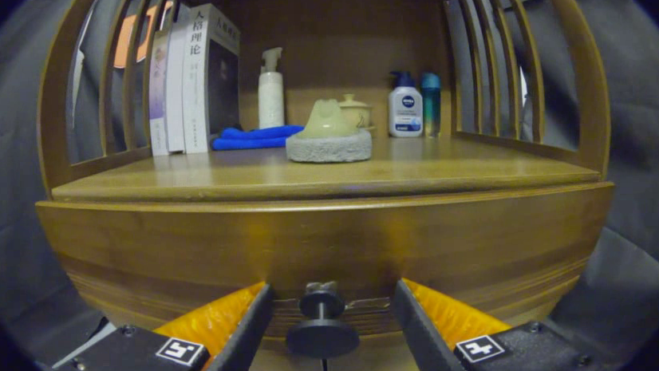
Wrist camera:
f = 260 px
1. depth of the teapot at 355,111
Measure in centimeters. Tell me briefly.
It's roughly 39.9 centimetres from the lens.
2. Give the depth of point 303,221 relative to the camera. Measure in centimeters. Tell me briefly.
Estimated at 13.2 centimetres.
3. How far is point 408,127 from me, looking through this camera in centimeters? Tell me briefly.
Depth: 43.4 centimetres.
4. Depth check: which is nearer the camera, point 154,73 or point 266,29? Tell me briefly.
I'd say point 154,73.
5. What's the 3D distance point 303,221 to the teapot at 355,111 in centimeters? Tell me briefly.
Around 31.5 centimetres, point to point.
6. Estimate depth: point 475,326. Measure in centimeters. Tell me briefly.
Estimated at 8.2 centimetres.
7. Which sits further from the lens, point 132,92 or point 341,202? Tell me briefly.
Probably point 132,92.
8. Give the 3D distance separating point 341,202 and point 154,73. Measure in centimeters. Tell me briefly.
I'd say 39.1 centimetres.
